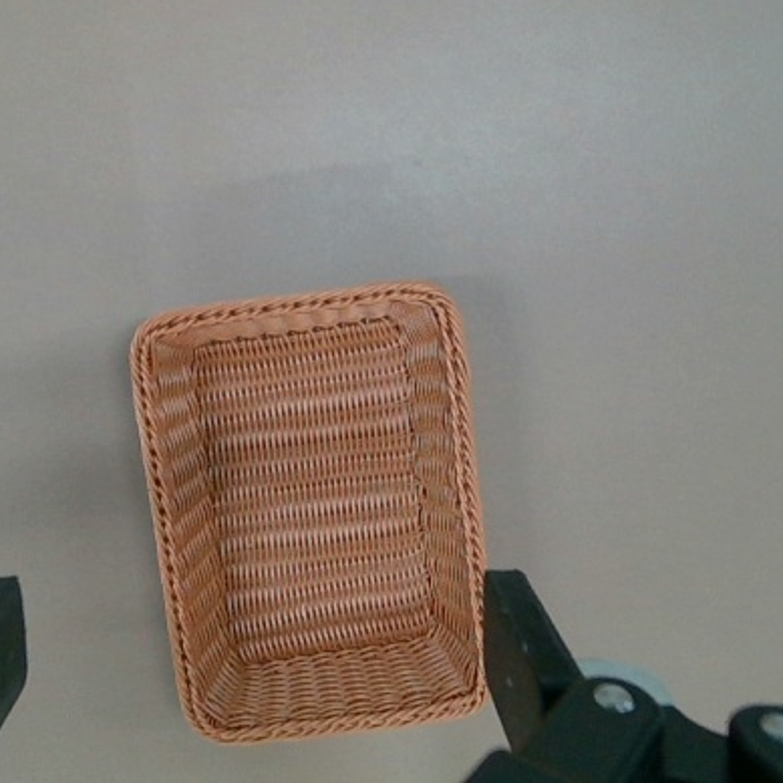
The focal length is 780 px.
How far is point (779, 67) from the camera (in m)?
0.600
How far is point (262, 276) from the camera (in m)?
0.625
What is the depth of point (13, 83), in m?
0.612
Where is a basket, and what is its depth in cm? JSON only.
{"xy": [304, 421], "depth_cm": 63.4}
